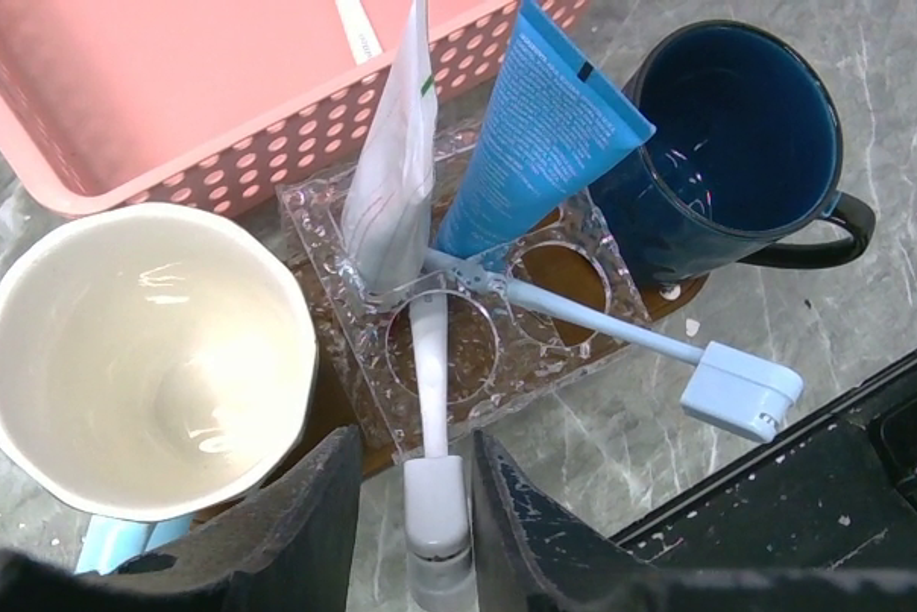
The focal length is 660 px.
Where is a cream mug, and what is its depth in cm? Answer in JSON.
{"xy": [143, 380], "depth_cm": 22.1}
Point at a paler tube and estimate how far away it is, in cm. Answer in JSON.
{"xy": [393, 167], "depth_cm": 15.8}
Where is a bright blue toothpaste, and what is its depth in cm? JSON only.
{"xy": [533, 137], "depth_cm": 19.0}
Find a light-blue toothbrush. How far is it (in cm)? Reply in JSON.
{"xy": [629, 334], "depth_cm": 21.5}
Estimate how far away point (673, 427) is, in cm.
34.2
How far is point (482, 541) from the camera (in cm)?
12.0
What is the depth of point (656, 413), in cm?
34.1
